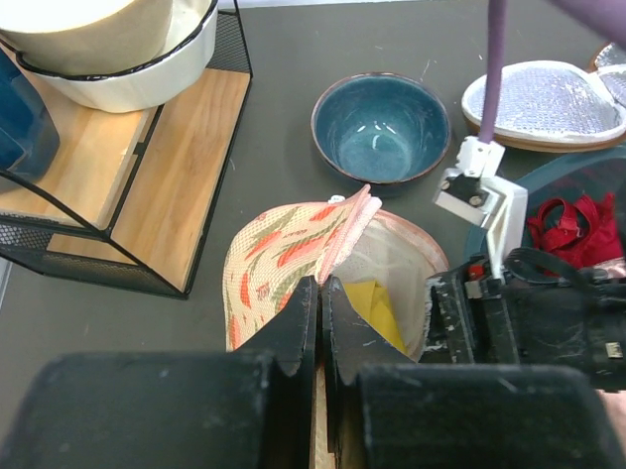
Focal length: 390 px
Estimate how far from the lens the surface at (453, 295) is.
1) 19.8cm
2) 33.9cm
1
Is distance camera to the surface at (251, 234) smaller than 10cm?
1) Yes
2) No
2
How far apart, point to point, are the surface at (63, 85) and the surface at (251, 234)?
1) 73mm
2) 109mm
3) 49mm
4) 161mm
4
